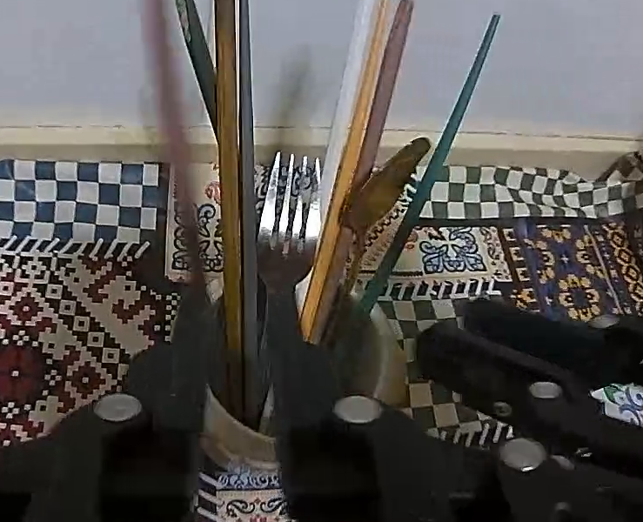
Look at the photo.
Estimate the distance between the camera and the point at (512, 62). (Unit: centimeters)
33.5
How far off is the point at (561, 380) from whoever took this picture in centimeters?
12.8
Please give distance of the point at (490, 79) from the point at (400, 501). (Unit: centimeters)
33.7
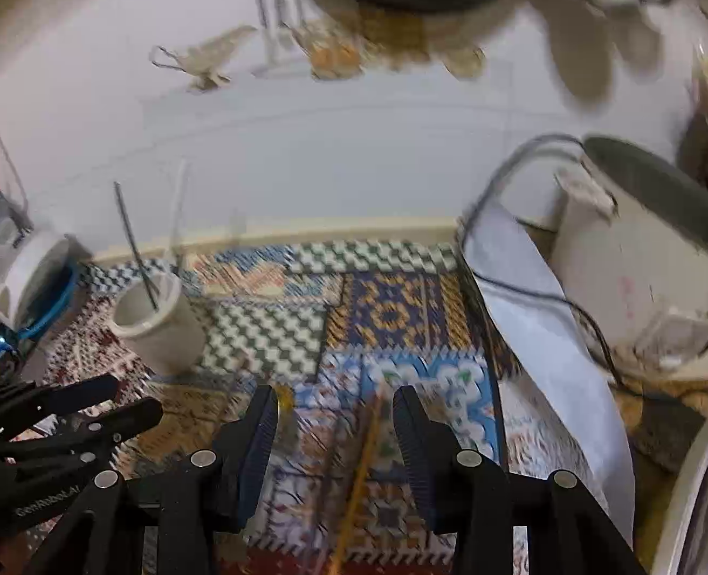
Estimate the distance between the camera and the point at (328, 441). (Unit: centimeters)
27.1
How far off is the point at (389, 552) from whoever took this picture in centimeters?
19.6
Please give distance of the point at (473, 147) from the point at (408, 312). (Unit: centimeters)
21.3
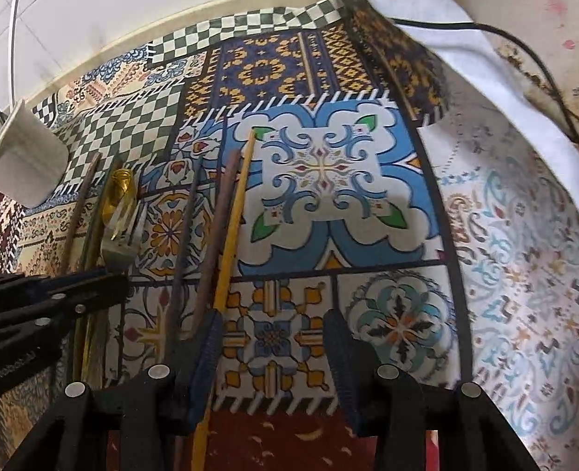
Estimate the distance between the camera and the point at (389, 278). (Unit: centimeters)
14.2
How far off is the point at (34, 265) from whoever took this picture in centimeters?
18.5
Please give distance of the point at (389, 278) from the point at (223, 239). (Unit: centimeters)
9.5
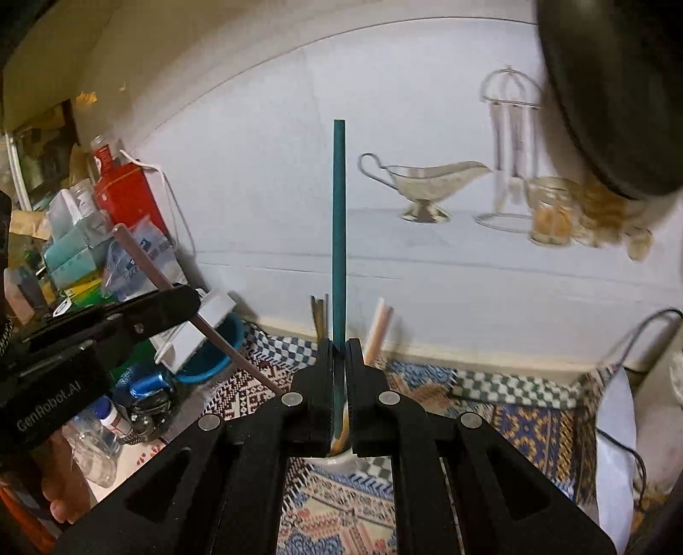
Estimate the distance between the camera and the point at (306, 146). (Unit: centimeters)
26.1
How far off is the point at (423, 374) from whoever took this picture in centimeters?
36.5
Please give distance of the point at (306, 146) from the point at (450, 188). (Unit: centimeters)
15.8
